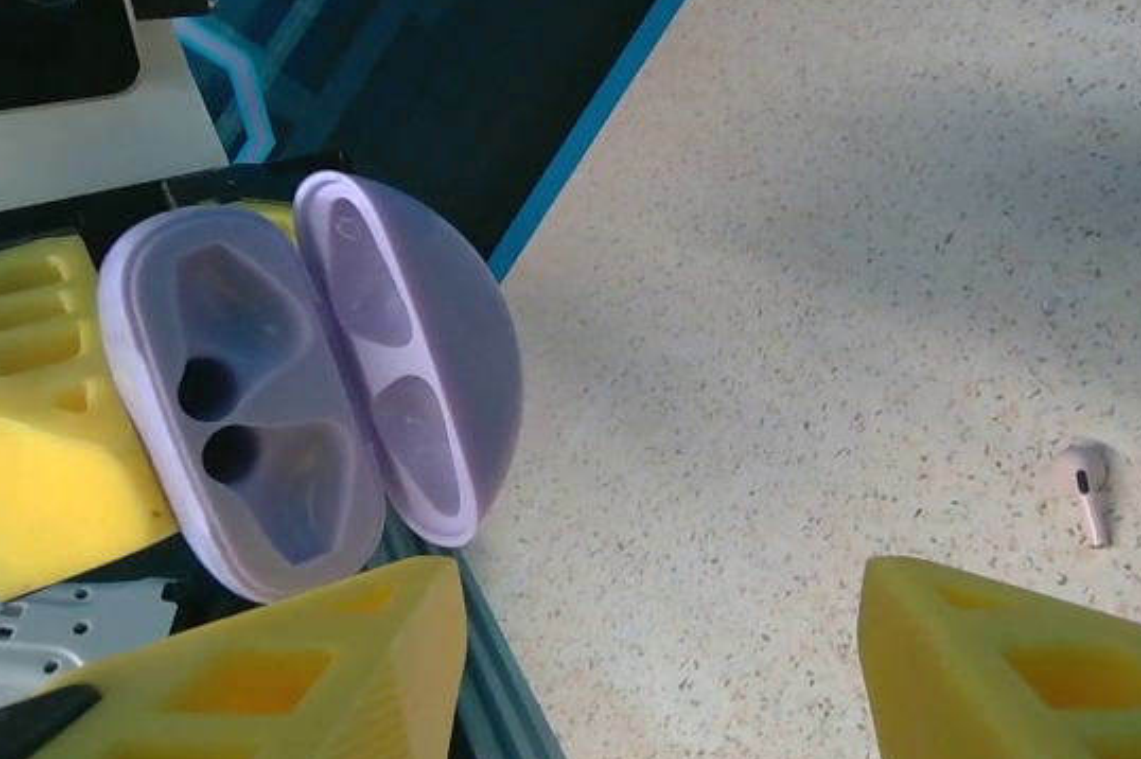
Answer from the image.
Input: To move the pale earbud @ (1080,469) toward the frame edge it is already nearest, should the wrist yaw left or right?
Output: left
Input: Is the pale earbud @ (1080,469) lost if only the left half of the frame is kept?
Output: yes
